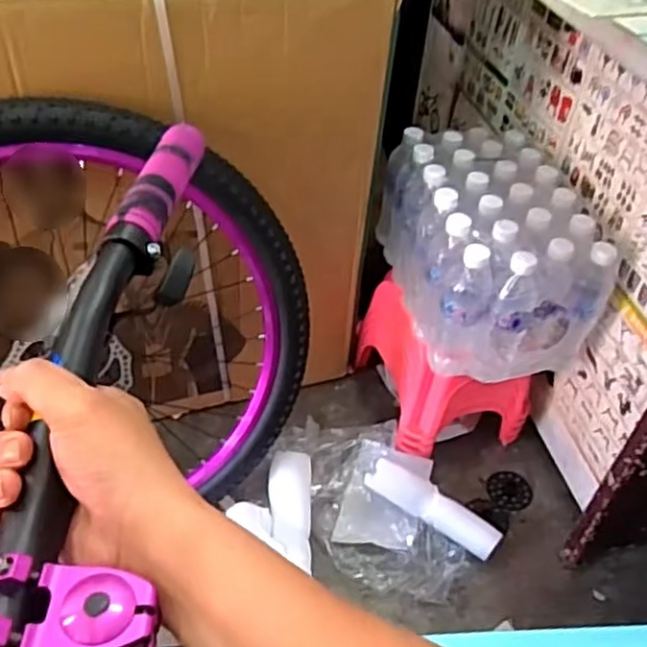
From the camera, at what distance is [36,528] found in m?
0.337

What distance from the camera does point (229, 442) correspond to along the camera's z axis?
1.031 meters

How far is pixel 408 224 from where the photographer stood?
105.2 centimetres

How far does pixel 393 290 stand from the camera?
114.7cm

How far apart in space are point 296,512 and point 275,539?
5.4 cm

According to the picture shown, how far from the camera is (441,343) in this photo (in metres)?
0.996

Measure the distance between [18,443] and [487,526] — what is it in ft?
2.915

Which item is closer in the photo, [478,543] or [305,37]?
[305,37]

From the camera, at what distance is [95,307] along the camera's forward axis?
0.402m

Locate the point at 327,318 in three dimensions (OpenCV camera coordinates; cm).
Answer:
(0.7, -0.9, 119.3)

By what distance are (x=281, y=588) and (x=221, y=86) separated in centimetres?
70.1

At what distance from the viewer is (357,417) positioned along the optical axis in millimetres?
1291

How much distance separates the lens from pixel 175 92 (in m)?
0.837

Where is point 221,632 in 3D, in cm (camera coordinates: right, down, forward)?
(-4.5, 13.5, 30.1)

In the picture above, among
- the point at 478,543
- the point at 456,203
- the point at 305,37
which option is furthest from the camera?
the point at 478,543

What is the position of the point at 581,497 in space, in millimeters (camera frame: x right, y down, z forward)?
(423, 286, 1132)

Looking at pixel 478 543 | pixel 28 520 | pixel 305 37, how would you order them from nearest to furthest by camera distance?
pixel 28 520 < pixel 305 37 < pixel 478 543

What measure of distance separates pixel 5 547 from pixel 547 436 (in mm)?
1056

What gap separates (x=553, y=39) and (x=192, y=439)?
866mm

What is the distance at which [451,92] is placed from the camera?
4.784 ft

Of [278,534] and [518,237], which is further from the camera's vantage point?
[278,534]

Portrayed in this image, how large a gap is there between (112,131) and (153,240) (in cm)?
40.6

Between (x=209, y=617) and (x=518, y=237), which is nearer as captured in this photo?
(x=209, y=617)
